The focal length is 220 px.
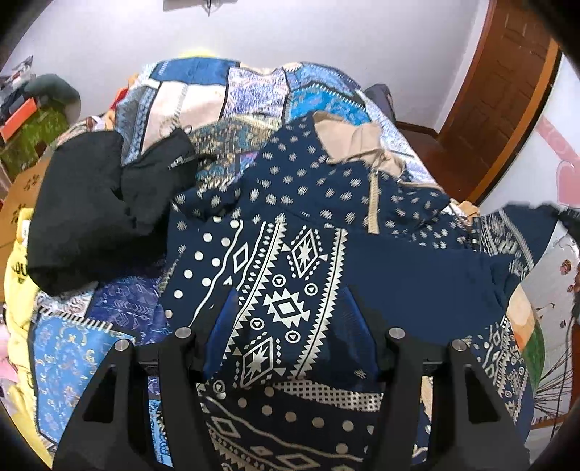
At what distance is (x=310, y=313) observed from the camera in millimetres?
177

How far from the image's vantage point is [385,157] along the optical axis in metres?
0.329

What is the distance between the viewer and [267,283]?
0.621 feet

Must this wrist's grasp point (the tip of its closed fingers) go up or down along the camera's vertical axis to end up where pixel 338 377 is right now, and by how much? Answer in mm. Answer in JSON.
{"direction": "down", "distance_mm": 72}

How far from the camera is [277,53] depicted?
3.332ft

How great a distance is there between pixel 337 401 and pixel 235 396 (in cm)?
7.6

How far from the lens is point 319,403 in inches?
4.80

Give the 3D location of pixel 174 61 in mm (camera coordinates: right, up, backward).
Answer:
(-319, 474, -408)

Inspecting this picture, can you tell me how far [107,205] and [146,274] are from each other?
10.8 centimetres

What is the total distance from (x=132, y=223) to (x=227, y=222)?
0.308 ft

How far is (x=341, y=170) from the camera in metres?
0.249

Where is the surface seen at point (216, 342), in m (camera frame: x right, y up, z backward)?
(-0.029, -0.043, -0.076)

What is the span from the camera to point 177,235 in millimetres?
203

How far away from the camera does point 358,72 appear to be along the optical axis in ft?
3.933

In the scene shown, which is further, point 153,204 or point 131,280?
point 131,280

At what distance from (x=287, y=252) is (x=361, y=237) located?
8.1 centimetres

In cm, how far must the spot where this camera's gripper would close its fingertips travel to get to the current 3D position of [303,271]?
6.9

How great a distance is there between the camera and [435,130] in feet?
5.609

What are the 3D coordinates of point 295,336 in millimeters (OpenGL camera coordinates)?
(4, -81, -163)

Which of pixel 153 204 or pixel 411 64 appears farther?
pixel 411 64

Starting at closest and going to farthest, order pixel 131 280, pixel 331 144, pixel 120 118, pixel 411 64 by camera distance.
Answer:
pixel 131 280 → pixel 331 144 → pixel 120 118 → pixel 411 64

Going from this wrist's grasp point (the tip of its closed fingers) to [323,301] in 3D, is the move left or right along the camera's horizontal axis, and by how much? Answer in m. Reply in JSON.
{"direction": "right", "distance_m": 0.028}

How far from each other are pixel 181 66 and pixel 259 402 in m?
0.683

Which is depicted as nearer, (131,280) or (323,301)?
(323,301)

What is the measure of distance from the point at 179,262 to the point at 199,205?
6.3cm

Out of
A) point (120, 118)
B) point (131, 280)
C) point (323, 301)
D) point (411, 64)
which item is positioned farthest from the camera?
point (411, 64)

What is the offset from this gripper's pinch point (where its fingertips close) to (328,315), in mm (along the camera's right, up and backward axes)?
(32, -34, -47)
